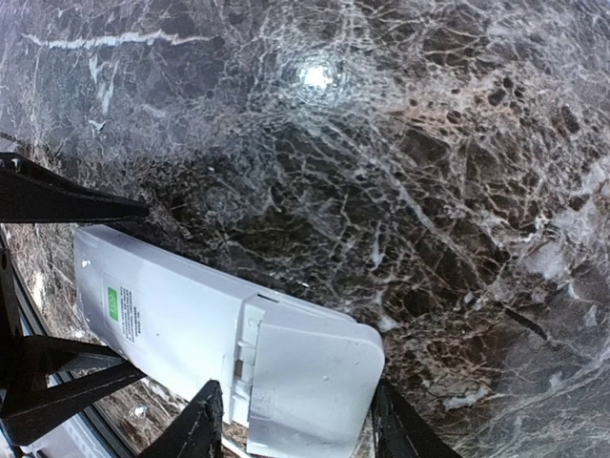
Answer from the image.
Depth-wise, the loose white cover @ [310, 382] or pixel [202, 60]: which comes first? The loose white cover @ [310, 382].
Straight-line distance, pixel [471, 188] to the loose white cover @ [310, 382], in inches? 2.8in.
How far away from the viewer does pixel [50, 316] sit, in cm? 20.0cm.
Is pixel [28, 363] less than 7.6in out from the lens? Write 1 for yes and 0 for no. 1
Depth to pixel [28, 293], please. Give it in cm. 21.9cm.
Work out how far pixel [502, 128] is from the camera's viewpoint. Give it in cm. 7.3cm.
